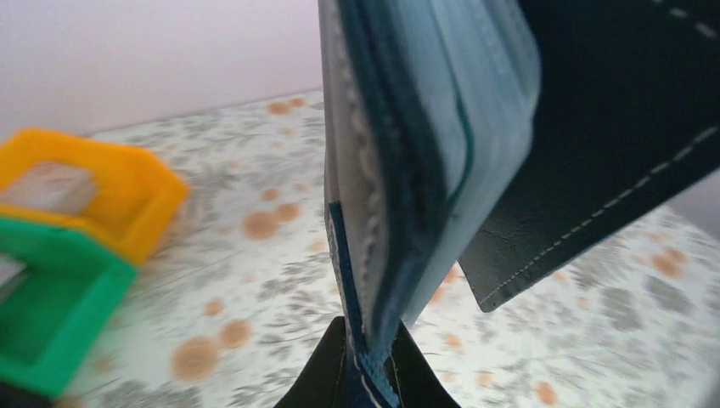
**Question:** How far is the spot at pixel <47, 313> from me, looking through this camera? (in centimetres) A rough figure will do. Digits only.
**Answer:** 35

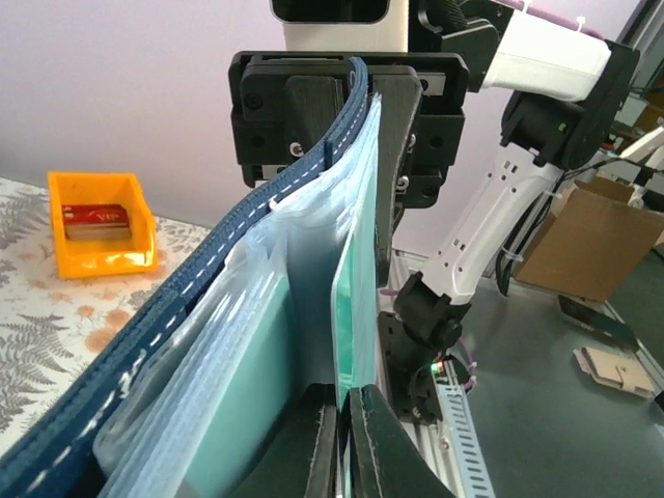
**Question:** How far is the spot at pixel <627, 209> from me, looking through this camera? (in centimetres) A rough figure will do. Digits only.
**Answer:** 86

